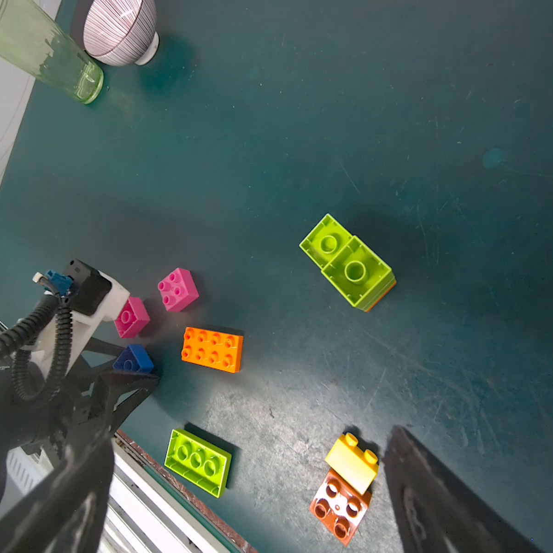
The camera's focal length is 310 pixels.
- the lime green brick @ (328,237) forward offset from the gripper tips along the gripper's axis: 0.16 meters
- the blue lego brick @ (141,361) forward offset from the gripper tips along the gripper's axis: 0.20 meters
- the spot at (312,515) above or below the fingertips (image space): below
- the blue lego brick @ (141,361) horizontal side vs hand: left
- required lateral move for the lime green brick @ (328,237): right
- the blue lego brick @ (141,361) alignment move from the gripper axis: left by 0.11 meters, then down by 0.15 meters
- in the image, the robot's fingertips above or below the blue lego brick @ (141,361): below
